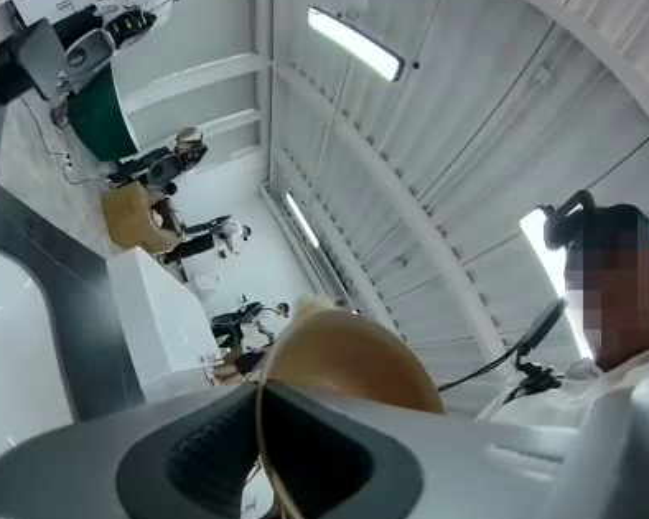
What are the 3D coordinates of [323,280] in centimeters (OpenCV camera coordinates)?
(-0.9, 38.1, 447.3)

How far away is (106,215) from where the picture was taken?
72.60 inches

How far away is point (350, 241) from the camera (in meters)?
3.908

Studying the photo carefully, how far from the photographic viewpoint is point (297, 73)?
3.029 m

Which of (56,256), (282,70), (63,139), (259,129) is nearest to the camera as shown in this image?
(56,256)

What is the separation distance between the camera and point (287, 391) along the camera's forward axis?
94 mm

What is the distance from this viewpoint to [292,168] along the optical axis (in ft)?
14.047

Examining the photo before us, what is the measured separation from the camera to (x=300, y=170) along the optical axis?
425.3 centimetres

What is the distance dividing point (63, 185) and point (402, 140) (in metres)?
2.988

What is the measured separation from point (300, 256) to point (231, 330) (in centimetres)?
181.3

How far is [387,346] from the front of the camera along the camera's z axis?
15.6cm

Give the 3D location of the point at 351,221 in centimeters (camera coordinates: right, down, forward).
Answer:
(39.7, -54.4, 363.1)

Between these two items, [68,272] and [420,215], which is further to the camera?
[420,215]

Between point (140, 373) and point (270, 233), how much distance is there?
3897mm

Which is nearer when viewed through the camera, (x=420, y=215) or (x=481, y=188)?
(x=481, y=188)

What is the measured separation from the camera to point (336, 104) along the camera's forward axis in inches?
106.44

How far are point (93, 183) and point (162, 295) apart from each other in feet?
5.900

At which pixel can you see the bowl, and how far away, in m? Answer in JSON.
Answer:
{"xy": [353, 360], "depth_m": 0.154}
